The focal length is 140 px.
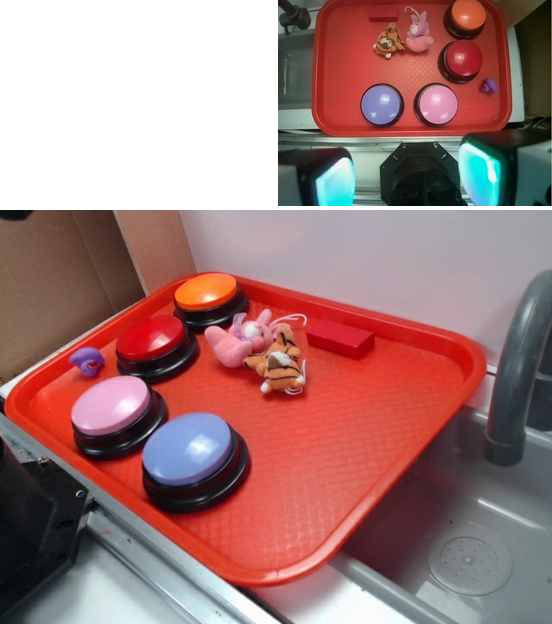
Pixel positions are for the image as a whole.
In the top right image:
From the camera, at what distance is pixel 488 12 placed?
0.974 feet

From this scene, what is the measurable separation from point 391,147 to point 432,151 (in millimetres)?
81

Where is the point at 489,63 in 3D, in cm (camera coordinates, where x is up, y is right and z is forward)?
(8.8, 17.3, 29.3)

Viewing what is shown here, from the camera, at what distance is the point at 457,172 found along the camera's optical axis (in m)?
0.265

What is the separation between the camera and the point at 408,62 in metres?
0.289

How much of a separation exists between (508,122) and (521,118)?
0.096 feet

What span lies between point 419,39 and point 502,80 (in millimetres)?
194

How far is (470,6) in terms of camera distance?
26.2cm

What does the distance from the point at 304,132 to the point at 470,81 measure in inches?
14.20

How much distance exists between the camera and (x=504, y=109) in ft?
0.927

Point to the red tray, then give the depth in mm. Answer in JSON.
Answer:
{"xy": [325, 73], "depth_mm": 286}

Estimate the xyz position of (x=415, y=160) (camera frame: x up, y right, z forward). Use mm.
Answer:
(-94, 13, 240)

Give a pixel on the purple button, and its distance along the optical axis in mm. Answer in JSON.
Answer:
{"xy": [382, 105], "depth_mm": 251}

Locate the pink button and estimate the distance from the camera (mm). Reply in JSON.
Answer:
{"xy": [436, 105], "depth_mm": 256}

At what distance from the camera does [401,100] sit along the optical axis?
0.848 feet

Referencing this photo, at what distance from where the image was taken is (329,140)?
0.907 ft

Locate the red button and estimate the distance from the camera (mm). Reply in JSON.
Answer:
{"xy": [462, 60], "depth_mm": 257}

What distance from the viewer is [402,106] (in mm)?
259
